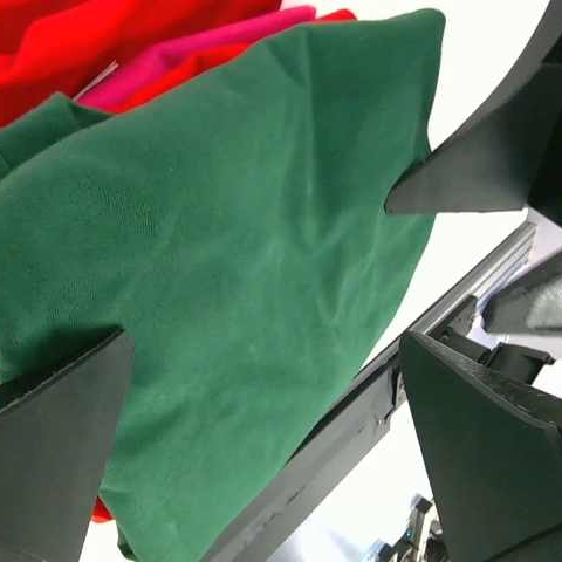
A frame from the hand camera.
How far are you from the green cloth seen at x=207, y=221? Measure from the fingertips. 0.044 metres, roughly.
